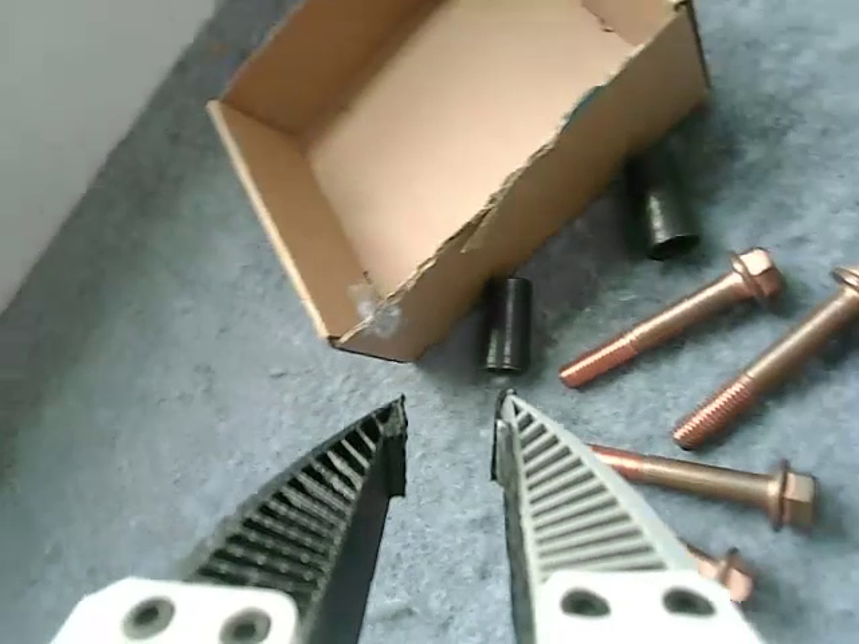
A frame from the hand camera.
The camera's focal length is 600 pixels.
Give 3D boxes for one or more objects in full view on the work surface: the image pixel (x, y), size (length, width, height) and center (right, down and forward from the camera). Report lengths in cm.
1. black cylinder: [663, 223], [3.7, 1.9, 1.7], [7.8, -4.1, 20.8] cm

